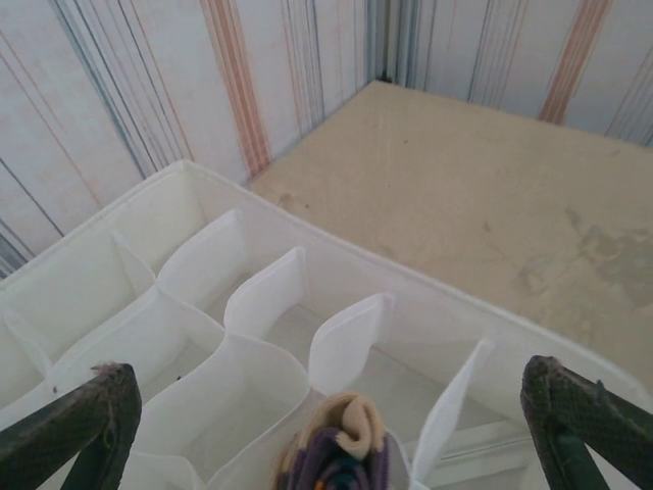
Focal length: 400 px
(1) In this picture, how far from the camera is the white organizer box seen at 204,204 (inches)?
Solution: 12.7
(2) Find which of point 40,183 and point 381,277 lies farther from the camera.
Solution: point 40,183
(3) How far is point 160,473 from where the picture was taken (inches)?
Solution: 7.4
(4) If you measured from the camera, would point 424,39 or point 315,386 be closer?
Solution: point 315,386
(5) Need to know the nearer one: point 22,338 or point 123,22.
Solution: point 22,338
